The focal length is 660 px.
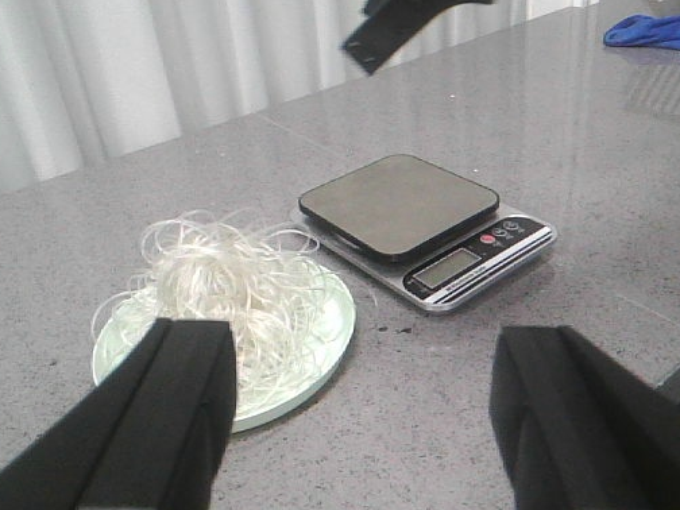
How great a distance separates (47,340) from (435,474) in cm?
32.0

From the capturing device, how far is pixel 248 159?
77.4cm

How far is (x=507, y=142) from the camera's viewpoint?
2.425ft

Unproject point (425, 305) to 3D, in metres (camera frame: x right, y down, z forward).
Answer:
(0.062, 0.036, 0.475)

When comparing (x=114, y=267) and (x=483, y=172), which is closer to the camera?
(x=114, y=267)

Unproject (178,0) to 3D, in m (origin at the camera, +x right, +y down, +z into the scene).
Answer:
(-0.201, -0.317, 0.820)

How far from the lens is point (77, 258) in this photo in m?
0.63

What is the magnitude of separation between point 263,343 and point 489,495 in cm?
16.4

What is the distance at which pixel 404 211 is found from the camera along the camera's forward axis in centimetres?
56.0

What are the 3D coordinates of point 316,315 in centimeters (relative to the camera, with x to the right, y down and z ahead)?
(-1.7, 4.4, 49.4)

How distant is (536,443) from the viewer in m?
0.09

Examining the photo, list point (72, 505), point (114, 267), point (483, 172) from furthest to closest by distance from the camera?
point (483, 172), point (114, 267), point (72, 505)

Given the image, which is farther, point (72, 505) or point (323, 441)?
point (323, 441)

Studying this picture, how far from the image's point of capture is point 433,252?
1.725 feet

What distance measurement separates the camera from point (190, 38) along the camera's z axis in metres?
0.84

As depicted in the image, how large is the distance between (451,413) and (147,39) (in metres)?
0.59

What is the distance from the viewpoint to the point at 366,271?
527mm

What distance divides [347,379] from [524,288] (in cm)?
16.2

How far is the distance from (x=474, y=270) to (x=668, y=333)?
140 millimetres

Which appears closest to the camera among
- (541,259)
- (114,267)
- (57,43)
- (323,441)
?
(323,441)

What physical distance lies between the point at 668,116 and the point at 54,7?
2.331 ft

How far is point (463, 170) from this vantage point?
0.69 metres

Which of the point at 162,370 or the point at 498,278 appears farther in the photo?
the point at 498,278
